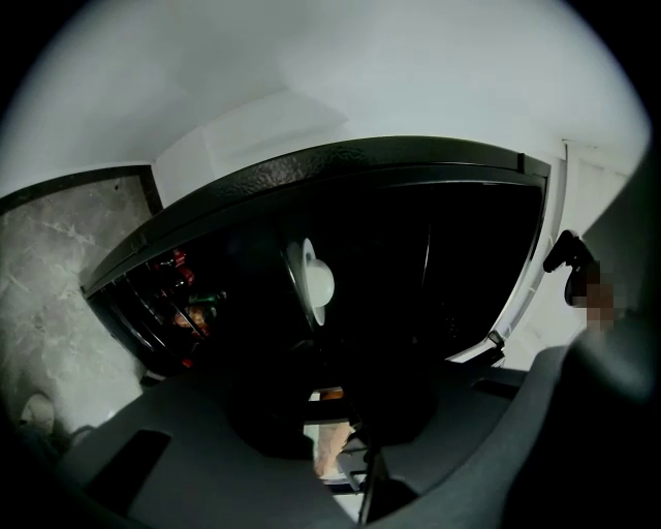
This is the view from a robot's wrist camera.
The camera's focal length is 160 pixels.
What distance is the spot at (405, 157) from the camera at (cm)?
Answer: 9.4 cm
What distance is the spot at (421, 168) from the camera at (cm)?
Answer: 9.4 cm
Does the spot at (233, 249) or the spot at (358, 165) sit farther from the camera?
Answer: the spot at (233, 249)
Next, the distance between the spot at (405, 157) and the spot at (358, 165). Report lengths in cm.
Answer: 3.6 cm
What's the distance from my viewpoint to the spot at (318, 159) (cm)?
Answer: 9.8 cm
